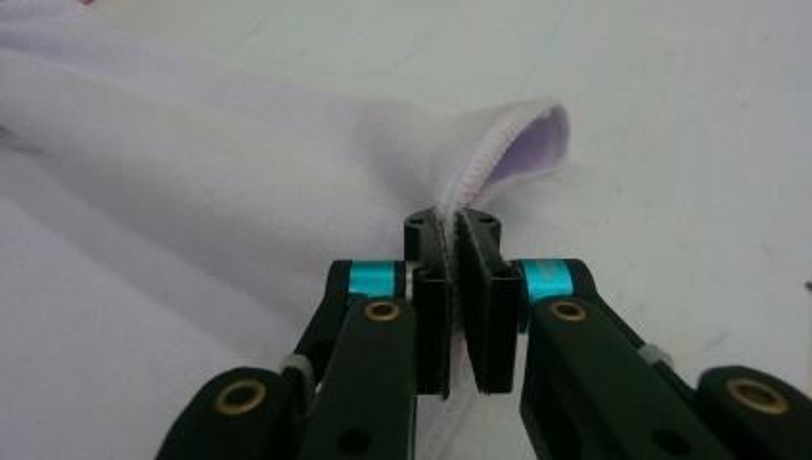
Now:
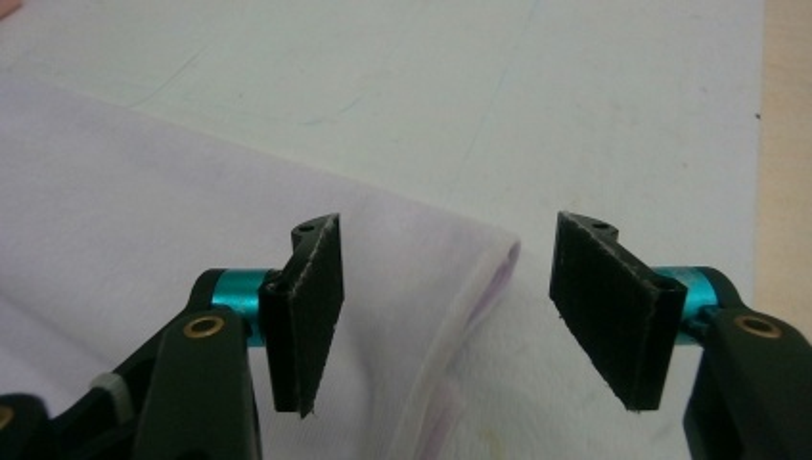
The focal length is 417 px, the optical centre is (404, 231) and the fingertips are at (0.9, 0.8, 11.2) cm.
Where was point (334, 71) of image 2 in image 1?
[388, 32]
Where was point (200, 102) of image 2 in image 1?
[265, 58]
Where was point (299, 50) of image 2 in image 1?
[356, 16]
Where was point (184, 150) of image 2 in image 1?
[252, 93]
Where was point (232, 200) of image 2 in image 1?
[295, 128]
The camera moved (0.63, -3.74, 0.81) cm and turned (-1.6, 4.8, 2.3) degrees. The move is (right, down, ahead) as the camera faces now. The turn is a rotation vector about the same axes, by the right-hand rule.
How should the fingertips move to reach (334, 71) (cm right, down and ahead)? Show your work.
Same point in image 1: (388, 32)
Lens distortion: small
With the camera's turn undone = (388, 32) rotated by (1.6, -4.8, -2.3) degrees = (344, 17)
Disparity in y = 17 - 71 = -54 px
Pixels from centre = 17 - 231 = -214 px
Depth = (focal length * move down - pixels from centre * move ahead) / disparity = (417 * (-3.74) - (-214) * 0.81) / (-54) = (-1559.58 - (-173.34)) / (-54) = -1386.24 / (-54) = 25.7 cm
Right of the camera = (x - centre x) * depth / focal length = (334 - 404) * 25.7 / 417 = -4.3 cm
Down from the camera = (y - centre y) * depth / focal length = (71 - 231) * 25.7 / 417 = -9.9 cm
Offset = (right, down, depth) - fingertips = (-4.3, -9.9, 25.7) - (0.9, 0.8, 11.2) = (-5.2, -10.7, 14.5) cm
Between the fingers? no
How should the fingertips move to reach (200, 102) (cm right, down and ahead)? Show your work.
Same point in image 1: (265, 58)
Lens distortion: small
With the camera's turn undone = (265, 58) rotated by (1.6, -4.8, -2.3) degrees = (215, 45)
Disparity in y = 45 - 102 = -57 px
Pixels from centre = 45 - 231 = -186 px
Depth = (focal length * move down - pixels from centre * move ahead) / disparity = (417 * (-3.74) - (-186) * 0.81) / (-57) = (-1559.58 - (-150.66)) / (-57) = -1408.92 / (-57) = 24.7 cm
Right of the camera = (x - centre x) * depth / focal length = (200 - 404) * 24.7 / 417 = -12.1 cm
Down from the camera = (y - centre y) * depth / focal length = (102 - 231) * 24.7 / 417 = -7.6 cm
Offset = (right, down, depth) - fingertips = (-12.1, -7.6, 24.7) - (0.9, 0.8, 11.2) = (-13.0, -8.4, 13.5) cm
Between the fingers? no
